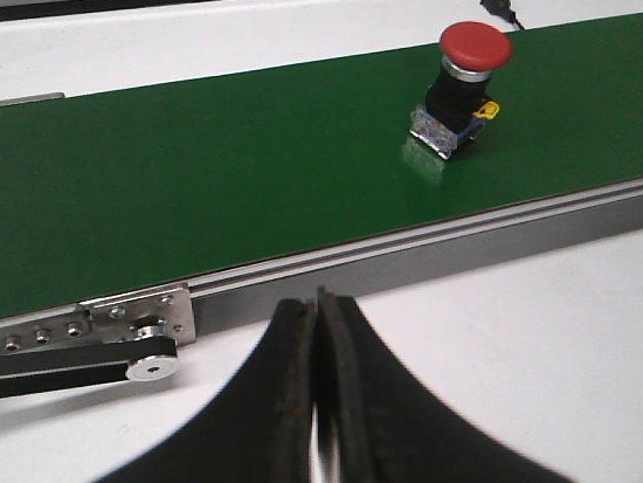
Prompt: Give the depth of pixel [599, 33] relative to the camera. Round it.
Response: about 43 centimeters

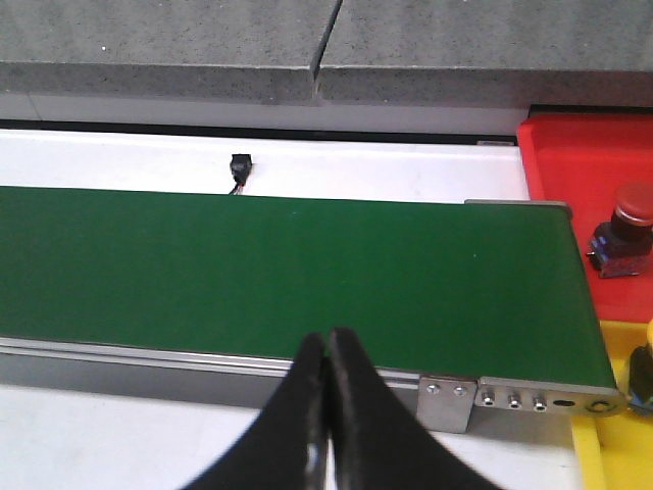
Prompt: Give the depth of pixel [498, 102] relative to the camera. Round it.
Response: about 51 centimeters

